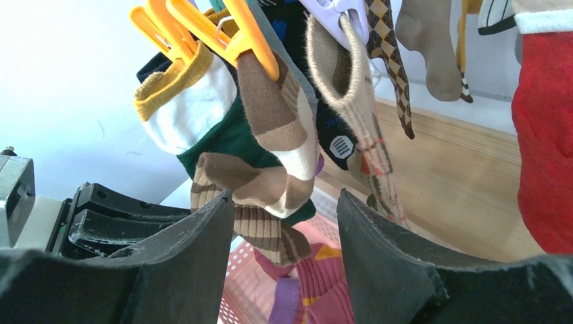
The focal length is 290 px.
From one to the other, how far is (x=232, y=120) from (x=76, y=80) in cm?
56.8

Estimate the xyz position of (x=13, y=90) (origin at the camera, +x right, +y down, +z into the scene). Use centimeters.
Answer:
(-52.4, -13.7, 54.9)

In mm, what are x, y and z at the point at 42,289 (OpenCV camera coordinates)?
(-31, 16, 36)

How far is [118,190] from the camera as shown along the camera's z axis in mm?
740

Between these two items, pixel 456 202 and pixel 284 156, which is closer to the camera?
pixel 284 156

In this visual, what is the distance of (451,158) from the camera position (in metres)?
0.515

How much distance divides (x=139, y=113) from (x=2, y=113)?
589 millimetres

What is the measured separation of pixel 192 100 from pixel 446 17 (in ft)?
1.320

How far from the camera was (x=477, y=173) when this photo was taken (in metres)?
0.480

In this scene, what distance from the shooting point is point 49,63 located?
1.854 feet

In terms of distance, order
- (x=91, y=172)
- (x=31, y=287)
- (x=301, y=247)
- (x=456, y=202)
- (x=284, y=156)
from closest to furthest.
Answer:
1. (x=31, y=287)
2. (x=284, y=156)
3. (x=301, y=247)
4. (x=456, y=202)
5. (x=91, y=172)

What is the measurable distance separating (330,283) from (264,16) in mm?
377

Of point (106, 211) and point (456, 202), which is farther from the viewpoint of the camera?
point (456, 202)

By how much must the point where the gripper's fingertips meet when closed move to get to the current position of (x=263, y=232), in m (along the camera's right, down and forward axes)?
(-0.019, 0.039, 0.082)

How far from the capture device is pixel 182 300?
74 mm

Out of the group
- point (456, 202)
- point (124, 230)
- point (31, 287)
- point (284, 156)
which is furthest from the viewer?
point (456, 202)

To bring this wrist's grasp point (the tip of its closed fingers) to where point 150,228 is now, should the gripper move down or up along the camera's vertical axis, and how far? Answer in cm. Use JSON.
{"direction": "down", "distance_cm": 3.3}

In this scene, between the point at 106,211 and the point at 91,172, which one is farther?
the point at 91,172

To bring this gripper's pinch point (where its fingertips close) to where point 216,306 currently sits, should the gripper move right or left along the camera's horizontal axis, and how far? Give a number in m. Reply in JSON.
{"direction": "left", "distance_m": 0.026}

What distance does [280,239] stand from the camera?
23.7 centimetres

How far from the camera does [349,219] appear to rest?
11.9 centimetres

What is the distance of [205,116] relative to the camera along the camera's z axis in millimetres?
212

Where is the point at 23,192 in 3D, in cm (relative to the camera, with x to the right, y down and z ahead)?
(-16.1, 1.8, 17.5)

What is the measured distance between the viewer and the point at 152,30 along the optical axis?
0.180 metres

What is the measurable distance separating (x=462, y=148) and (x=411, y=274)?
1.781ft

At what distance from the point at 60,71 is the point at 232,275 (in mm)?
529

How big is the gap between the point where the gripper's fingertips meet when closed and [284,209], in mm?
51
